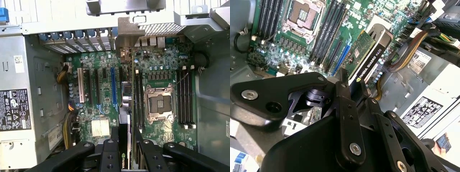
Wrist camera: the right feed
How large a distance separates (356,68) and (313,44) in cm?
23.3

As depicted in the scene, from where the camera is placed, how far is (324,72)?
359 mm

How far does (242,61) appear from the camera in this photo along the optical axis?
308 millimetres

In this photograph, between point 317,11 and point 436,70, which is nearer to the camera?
point 436,70

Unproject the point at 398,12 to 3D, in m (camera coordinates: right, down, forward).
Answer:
(0.117, -0.159, 0.307)

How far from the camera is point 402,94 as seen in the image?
0.28m

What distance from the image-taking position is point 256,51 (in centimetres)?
33.6

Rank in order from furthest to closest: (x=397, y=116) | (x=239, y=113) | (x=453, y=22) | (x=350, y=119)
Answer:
(x=453, y=22) > (x=397, y=116) > (x=350, y=119) > (x=239, y=113)

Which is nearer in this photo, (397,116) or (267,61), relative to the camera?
(397,116)

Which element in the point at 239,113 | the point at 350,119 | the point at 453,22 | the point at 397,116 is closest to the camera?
the point at 239,113

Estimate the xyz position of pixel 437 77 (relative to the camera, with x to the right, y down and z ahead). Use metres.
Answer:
(0.150, -0.013, 0.228)

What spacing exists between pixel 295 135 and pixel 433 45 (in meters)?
0.33

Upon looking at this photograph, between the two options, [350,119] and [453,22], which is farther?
[453,22]

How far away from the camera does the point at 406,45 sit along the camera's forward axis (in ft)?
1.07

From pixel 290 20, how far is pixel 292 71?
0.12 metres

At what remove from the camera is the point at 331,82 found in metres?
0.12

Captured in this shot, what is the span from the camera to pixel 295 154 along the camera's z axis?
5.6 cm

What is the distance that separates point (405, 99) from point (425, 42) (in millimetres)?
121

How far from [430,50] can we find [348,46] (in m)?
0.18

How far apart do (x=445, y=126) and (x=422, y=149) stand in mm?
558

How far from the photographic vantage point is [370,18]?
31.0cm

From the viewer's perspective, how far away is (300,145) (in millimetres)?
60

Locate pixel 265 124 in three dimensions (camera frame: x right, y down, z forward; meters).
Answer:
(-0.035, 0.017, 0.062)
